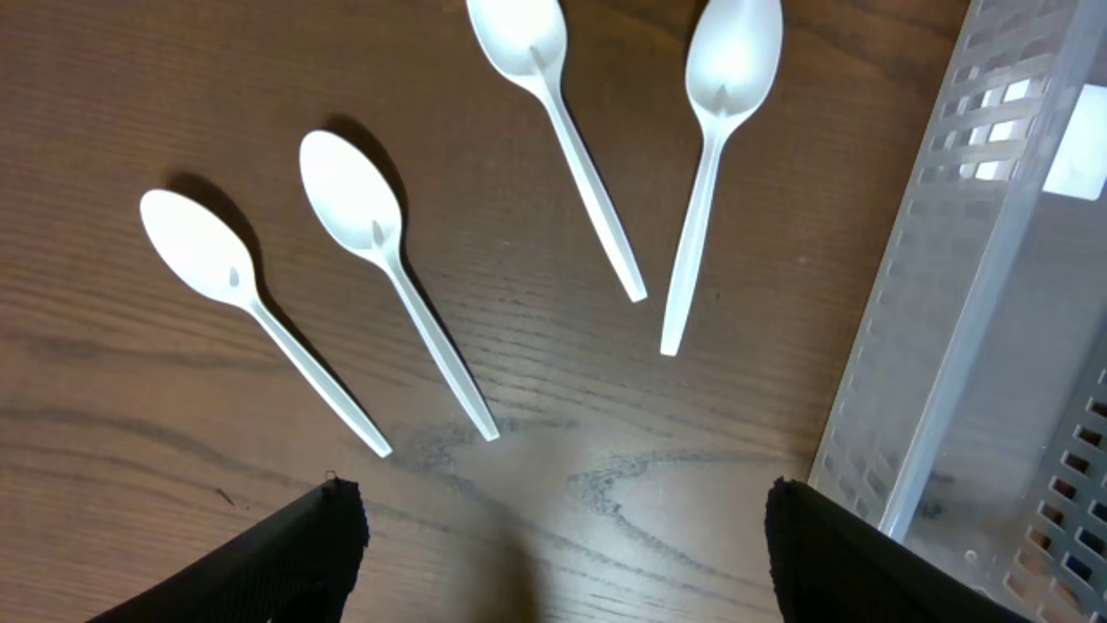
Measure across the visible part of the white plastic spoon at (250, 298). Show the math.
Physical size ≈ 14.6 cm
Edge pixels: (146, 194), (366, 414)
Size in the image = √((366 - 146)² + (414 - 194)²) = 311 px
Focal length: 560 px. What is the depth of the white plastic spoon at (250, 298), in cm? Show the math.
Depth = focal length × physical size / size in the image = 560 × 14.6 / 311 = 26.3 cm
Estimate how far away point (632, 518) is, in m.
0.294
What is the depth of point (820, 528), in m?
0.077
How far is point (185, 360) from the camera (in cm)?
29.3
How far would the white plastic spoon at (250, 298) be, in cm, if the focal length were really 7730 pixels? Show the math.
Depth = focal length × physical size / size in the image = 7730 × 14.6 / 311 = 362.9 cm
